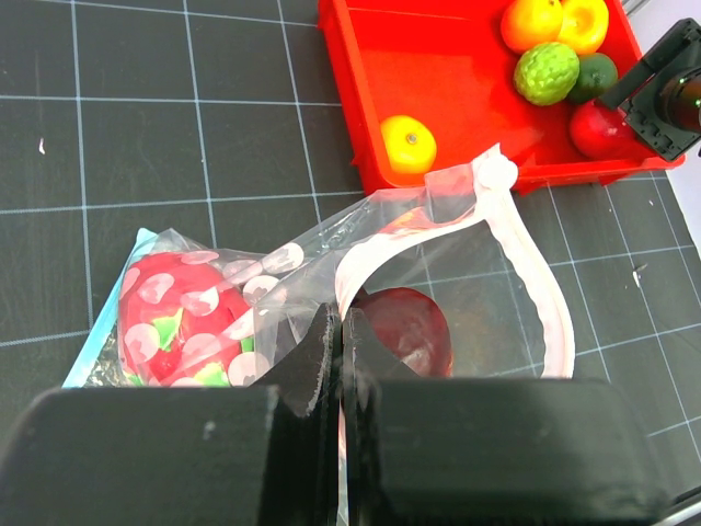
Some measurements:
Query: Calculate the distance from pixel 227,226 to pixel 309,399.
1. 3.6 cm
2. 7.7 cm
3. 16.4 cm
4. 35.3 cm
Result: 4
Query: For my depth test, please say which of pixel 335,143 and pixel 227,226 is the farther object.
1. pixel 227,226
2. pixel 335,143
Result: 2
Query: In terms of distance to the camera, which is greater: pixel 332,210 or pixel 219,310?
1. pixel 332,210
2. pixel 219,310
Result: 1
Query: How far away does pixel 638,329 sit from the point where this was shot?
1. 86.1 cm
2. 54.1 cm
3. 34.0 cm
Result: 2
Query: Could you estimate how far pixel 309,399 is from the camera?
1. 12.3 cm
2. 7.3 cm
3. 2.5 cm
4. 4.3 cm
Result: 2
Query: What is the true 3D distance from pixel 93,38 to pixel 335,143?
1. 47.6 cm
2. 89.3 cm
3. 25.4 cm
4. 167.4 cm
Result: 3
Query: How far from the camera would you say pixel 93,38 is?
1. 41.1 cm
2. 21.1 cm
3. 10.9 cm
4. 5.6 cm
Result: 1
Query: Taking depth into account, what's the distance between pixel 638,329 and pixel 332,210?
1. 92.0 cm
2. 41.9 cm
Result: 2
